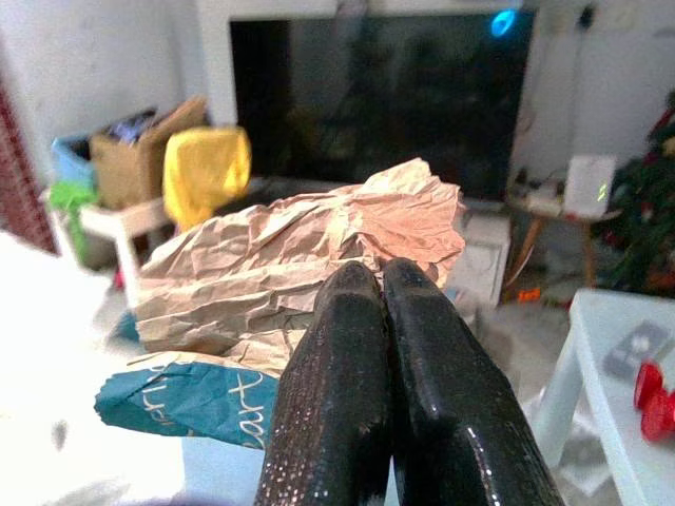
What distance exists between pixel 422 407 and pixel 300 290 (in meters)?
0.069

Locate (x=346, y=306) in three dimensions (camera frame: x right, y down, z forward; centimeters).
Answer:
(0.2, 0.9, 7.0)

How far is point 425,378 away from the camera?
5.9cm

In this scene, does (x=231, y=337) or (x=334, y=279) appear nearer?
(x=334, y=279)

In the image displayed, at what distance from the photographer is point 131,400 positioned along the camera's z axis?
0.109 meters

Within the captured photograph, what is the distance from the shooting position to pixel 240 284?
0.413 ft

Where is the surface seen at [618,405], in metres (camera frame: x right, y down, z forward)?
(0.386, 0.214, 0.584)

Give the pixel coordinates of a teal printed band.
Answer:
(200, 402)

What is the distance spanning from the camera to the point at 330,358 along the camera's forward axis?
6.1cm

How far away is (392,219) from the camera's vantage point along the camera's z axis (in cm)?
13.4

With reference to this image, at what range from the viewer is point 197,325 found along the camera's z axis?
121 millimetres

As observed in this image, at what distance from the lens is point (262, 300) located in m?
0.122

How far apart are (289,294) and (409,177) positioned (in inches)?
2.40

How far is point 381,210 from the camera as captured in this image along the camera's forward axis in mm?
135

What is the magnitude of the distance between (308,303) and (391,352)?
56 mm

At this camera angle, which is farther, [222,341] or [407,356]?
[222,341]

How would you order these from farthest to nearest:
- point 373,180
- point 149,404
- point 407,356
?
point 373,180
point 149,404
point 407,356
